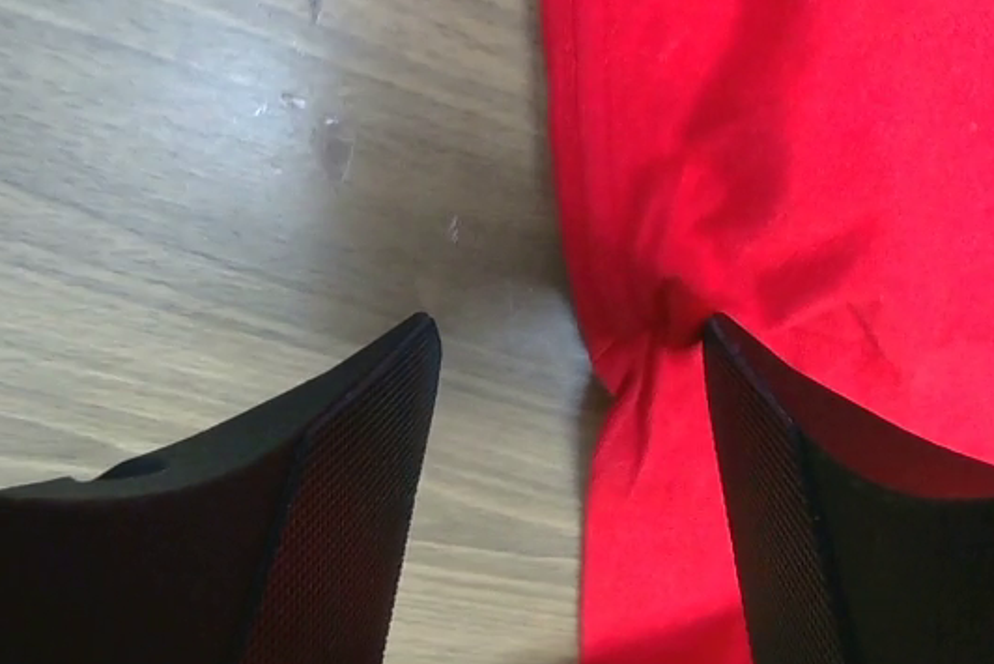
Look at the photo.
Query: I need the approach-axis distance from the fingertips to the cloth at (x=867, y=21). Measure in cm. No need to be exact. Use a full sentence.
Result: The approach depth from the fingertips to the cloth at (x=867, y=21) is about 3 centimeters.
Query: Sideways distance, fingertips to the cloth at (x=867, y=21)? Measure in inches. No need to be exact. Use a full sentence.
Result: In the left-right direction, the cloth at (x=867, y=21) is displaced from the claw by 2 inches to the right.
